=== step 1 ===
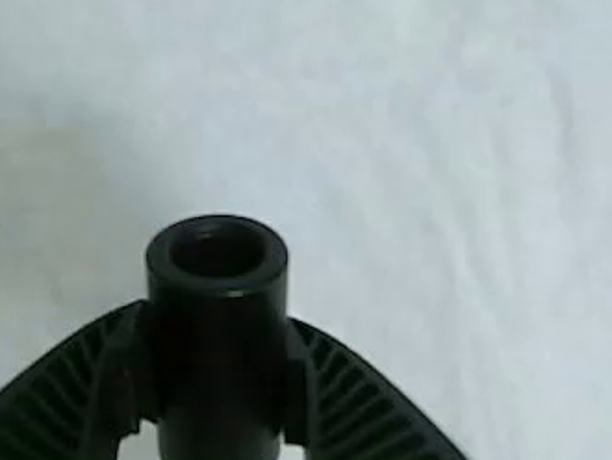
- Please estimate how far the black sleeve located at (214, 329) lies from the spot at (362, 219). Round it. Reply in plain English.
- Somewhere around 5 cm.
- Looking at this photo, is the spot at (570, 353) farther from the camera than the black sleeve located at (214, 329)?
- Yep
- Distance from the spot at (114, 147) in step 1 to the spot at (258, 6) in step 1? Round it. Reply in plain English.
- It's about 4 cm.
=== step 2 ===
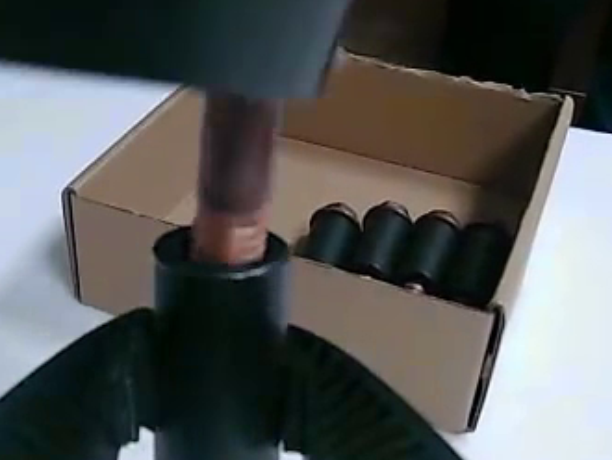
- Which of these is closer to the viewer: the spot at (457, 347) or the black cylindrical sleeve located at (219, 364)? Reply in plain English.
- Going with the black cylindrical sleeve located at (219, 364).
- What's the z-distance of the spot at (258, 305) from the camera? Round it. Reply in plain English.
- 12 cm from the camera.
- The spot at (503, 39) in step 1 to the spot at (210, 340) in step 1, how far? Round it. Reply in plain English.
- approx 8 cm
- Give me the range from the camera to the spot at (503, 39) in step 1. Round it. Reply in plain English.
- Approximately 15 cm.
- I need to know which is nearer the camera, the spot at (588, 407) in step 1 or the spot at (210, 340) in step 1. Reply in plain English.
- The spot at (210, 340) in step 1.
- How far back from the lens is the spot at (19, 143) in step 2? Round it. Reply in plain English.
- It's about 41 cm away.
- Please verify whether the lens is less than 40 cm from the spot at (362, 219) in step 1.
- Yep
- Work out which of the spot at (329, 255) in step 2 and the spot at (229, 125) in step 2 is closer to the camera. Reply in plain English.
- Looks like the spot at (229, 125) in step 2.
